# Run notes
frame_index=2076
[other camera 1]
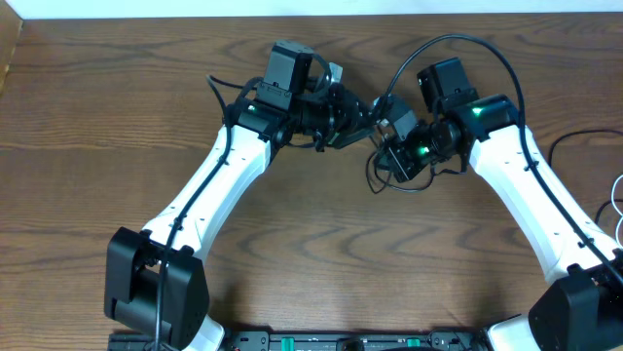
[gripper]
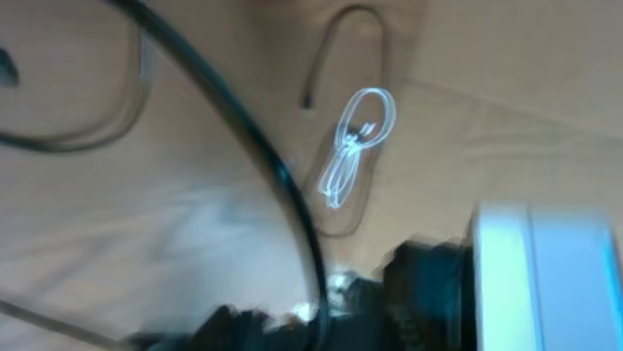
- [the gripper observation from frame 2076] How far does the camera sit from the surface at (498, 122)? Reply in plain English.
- The depth of the surface at (498, 122) is 77.3 cm.
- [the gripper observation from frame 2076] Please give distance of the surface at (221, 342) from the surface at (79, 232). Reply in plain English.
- The actual distance between the surface at (221, 342) and the surface at (79, 232) is close to 27.6 cm.
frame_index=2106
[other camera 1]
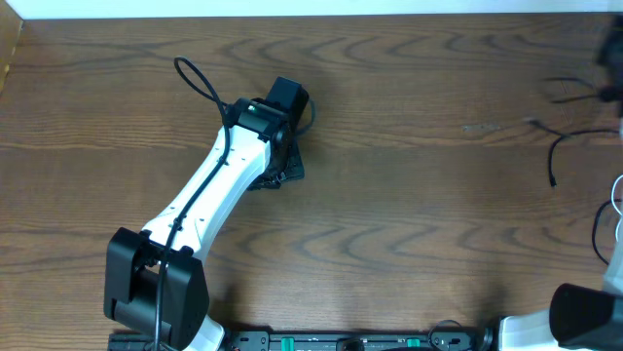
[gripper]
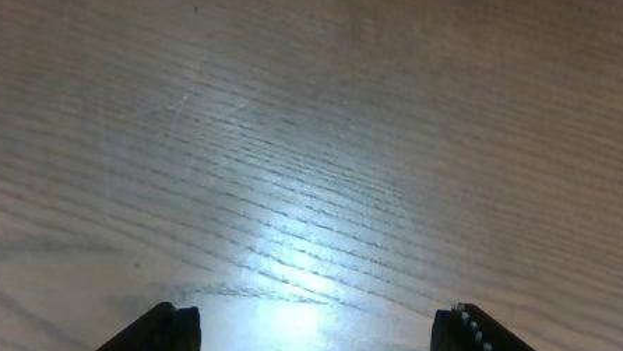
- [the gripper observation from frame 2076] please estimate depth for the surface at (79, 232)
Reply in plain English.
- From where the picture was taken, the surface at (79, 232) is about 31.3 cm away.
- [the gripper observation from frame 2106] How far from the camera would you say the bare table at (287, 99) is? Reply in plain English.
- The camera depth at the bare table at (287, 99) is 18.9 cm.
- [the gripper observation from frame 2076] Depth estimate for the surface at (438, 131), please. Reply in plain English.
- The distance from the camera to the surface at (438, 131) is 82.2 cm.
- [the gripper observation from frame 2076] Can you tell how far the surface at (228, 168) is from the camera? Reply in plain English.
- The z-distance from the camera to the surface at (228, 168) is 44.3 cm.
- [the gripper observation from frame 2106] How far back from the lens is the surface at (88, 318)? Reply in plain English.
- The range from the camera to the surface at (88, 318) is 23.6 cm.
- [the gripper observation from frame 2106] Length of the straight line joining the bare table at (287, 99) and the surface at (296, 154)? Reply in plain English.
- The bare table at (287, 99) and the surface at (296, 154) are 2.4 cm apart.
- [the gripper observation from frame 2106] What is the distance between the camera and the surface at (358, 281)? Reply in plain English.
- From where the picture was taken, the surface at (358, 281) is about 21.9 cm away.
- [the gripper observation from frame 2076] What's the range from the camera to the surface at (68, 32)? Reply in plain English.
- The surface at (68, 32) appears at a camera distance of 25.6 cm.
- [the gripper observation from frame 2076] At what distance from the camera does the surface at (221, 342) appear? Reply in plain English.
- The camera is separated from the surface at (221, 342) by 7.7 cm.
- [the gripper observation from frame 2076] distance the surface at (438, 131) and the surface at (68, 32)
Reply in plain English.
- The distance from the surface at (438, 131) to the surface at (68, 32) is 67.6 cm.
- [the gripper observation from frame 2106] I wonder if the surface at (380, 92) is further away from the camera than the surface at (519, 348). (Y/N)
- Y.
